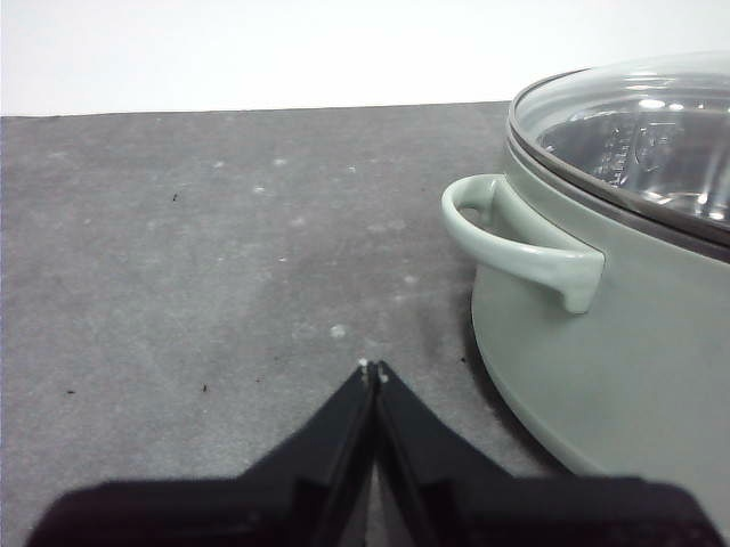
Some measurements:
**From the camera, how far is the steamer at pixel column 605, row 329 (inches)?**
Close to 7.1 in.

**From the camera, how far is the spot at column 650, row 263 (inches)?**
Close to 6.3 in.

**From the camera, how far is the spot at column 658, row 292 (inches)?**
Close to 6.4 in.

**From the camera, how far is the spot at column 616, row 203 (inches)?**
Close to 6.6 in.

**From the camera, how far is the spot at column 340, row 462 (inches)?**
Close to 3.3 in.

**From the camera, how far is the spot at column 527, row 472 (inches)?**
Close to 9.6 in.

